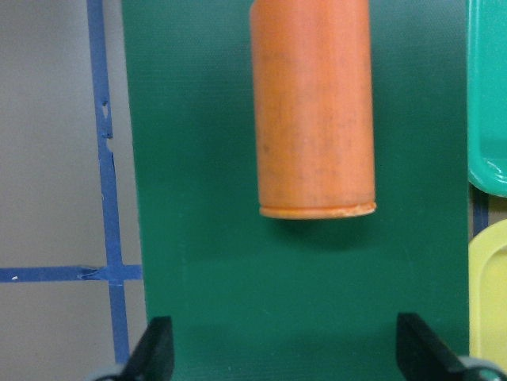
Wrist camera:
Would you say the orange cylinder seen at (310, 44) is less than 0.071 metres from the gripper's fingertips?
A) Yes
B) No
B)

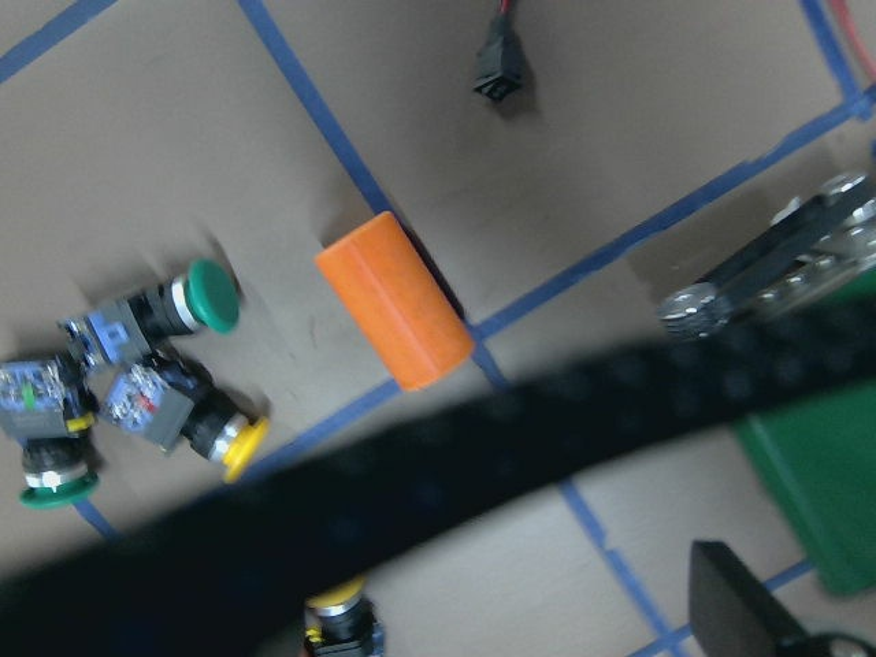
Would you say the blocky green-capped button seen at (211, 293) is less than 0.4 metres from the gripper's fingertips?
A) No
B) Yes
B)

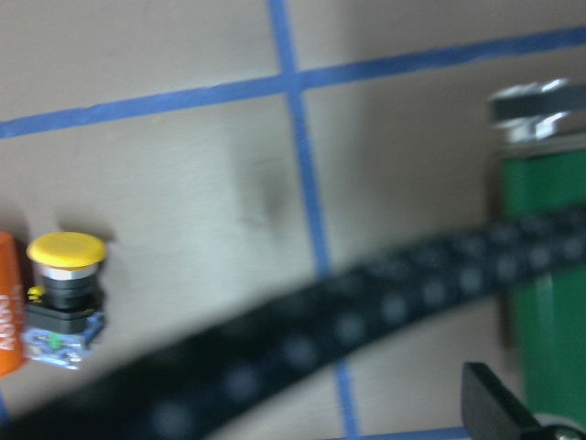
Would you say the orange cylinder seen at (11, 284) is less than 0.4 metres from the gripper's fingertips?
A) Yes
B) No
A)

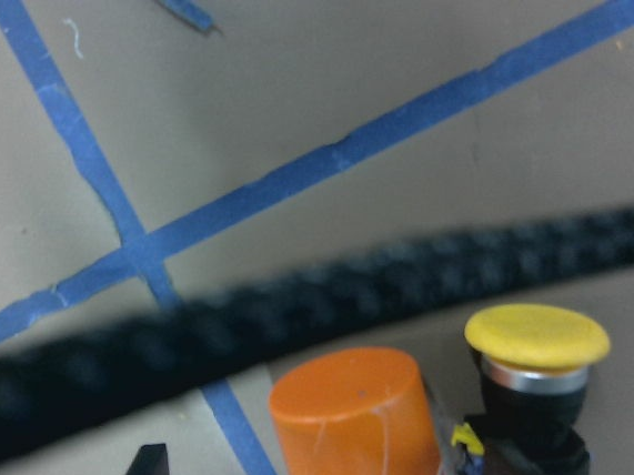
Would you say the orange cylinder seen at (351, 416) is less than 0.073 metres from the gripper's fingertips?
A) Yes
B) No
A)

